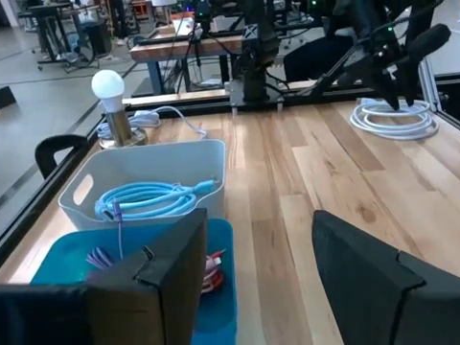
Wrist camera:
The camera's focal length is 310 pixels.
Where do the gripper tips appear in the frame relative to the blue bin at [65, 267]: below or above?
above
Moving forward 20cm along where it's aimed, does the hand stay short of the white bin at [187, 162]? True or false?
true
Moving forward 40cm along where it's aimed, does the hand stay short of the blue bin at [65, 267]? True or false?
false
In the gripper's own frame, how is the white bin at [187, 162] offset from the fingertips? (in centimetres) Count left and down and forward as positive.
(+8.5, +9.0, +36.2)
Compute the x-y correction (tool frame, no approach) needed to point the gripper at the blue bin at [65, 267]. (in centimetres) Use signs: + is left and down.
(+19.3, +15.2)
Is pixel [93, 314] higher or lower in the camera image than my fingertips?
lower
